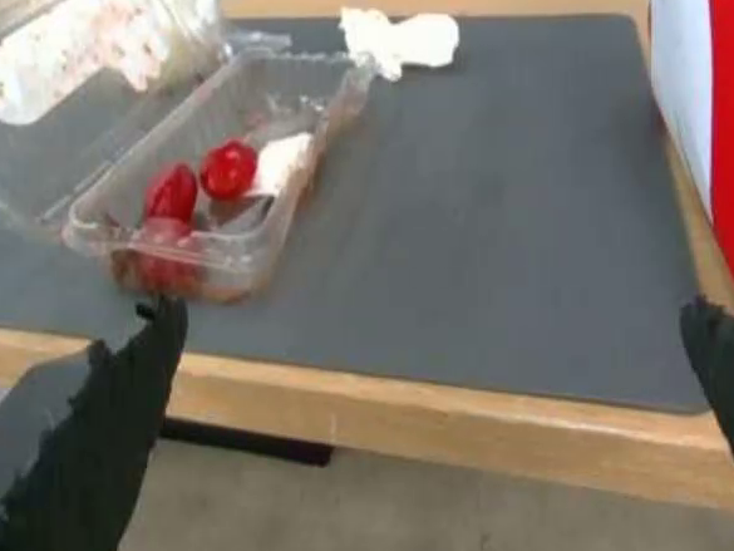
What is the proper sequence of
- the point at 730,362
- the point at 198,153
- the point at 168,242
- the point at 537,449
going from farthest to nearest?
the point at 198,153 → the point at 168,242 → the point at 537,449 → the point at 730,362

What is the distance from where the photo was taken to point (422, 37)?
46.8 cm

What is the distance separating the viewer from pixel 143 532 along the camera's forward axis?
3.635 ft

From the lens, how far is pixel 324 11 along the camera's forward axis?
0.631 m

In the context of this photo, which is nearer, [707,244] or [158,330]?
[158,330]

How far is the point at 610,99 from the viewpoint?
0.412 m

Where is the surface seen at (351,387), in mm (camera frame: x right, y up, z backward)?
(-6, -35, -251)

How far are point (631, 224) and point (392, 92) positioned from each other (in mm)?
193

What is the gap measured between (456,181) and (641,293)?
0.391 ft

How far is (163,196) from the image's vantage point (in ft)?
1.037

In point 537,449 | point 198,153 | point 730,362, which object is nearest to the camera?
point 730,362

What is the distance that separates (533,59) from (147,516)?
3.196 feet

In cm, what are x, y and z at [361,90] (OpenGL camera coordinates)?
(-0.2, 9.1, -40.8)

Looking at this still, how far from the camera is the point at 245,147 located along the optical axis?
0.343m

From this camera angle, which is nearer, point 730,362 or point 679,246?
point 730,362

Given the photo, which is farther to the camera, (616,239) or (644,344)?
(616,239)

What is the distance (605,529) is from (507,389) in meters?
0.913

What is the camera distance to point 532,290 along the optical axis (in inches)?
11.02

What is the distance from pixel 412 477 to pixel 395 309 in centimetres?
89.9

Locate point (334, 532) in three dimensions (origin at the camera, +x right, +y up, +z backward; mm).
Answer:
(-55, -342, -1060)

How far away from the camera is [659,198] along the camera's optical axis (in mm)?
323

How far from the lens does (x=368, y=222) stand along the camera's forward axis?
32.9cm

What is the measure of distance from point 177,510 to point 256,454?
0.547 ft
